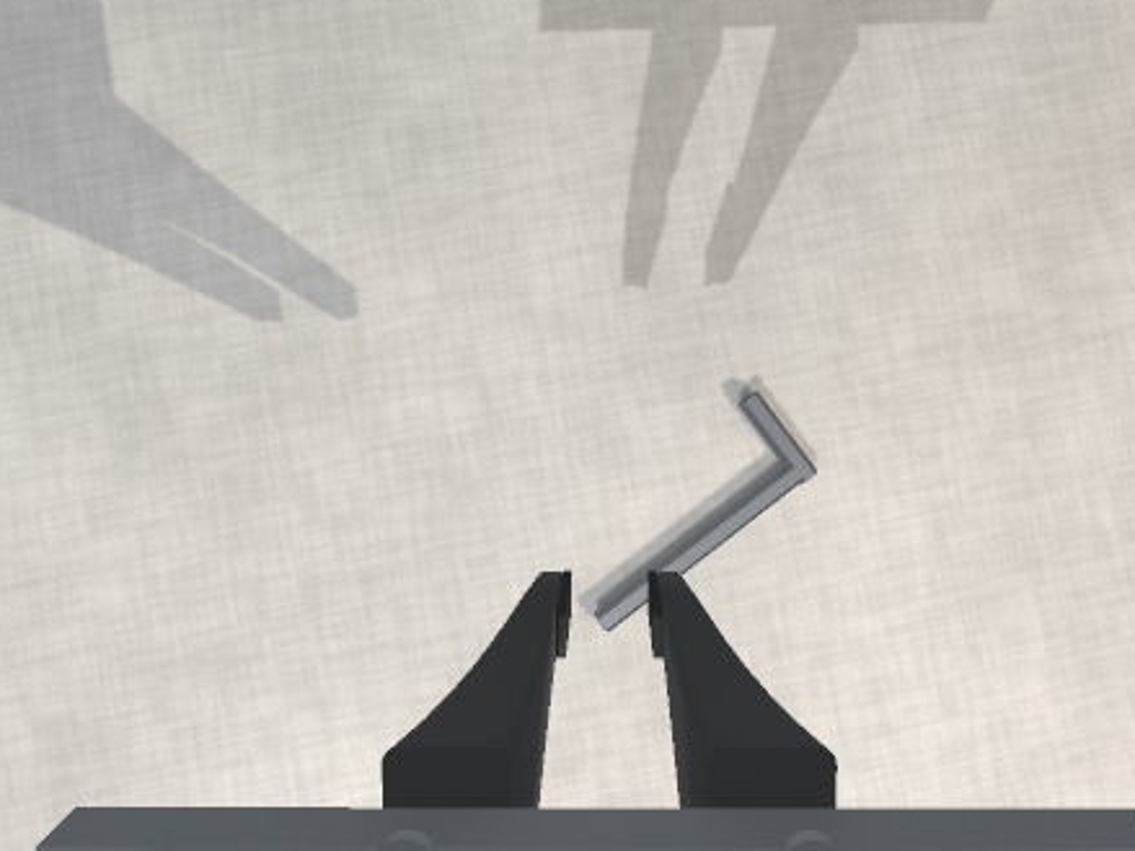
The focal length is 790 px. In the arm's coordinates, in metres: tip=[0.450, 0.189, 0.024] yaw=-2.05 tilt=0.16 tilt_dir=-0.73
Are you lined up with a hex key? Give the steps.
Hex key: pixel (727, 518)
Going straight down, the gripper lands at: (599, 528)
Gap right in the image ≈ 0.035 m
Gap up in the image ≈ 0.004 m
Image right, in the arm's axes = (cos(yaw), sin(yaw)) = (cos(-2.05), sin(-2.05)) = (-0.461, -0.887)
Image up, in the arm's axes = (-sin(yaw), cos(yaw)) = (0.887, -0.461)
Move = gap right × image right + gap up × image up = 0.035 × (-0.461, -0.887) + 0.004 × (0.887, -0.461) = (-0.013, -0.033) m
Goal = tip + move = (0.450, 0.189) + (-0.013, -0.033) = (0.437, 0.156) m
Distance to move = √((-0.013)² + (-0.033)²) = 0.035 m
Lined up (within 0.02 m)? 0.035 ≥ 0.02, so no
